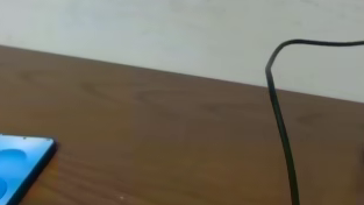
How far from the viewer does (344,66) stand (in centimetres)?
57.0

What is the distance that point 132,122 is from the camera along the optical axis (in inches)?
19.63

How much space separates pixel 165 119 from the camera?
20.11 inches

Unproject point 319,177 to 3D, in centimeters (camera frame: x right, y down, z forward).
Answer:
(15.0, 8.2, 40.0)

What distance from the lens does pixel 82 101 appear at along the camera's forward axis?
54.9 cm

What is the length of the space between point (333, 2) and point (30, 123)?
0.445m

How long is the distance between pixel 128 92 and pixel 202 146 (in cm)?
17.7

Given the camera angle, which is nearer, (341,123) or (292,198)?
(292,198)

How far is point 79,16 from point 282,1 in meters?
0.342

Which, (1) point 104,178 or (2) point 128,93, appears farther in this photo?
(2) point 128,93

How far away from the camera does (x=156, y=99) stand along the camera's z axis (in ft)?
1.840

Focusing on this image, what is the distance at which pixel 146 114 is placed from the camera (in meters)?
0.519

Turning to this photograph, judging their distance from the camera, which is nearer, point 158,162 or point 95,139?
point 158,162

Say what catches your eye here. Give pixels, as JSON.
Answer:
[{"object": "cable", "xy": [294, 186]}]

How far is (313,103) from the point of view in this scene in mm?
570

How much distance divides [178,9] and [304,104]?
0.804 ft

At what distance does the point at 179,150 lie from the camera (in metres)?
0.442

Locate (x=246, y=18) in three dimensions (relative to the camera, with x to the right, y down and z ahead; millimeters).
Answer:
(99, -128, 582)
